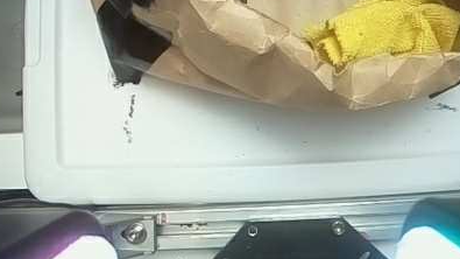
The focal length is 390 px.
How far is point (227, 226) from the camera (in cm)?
28.5
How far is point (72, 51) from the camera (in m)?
0.295
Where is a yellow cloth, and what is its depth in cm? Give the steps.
Position in the image: (401, 20)
Endpoints: (303, 34), (455, 10)
Span in pixels = √((455 − 303)² + (34 − 10)²) = 154 px
Real span ≈ 10.2 cm
Distance from the camera = focal length × real span ÷ span in pixels = 390 × 10.2 ÷ 154 = 25.8 cm
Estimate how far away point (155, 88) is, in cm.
29.3
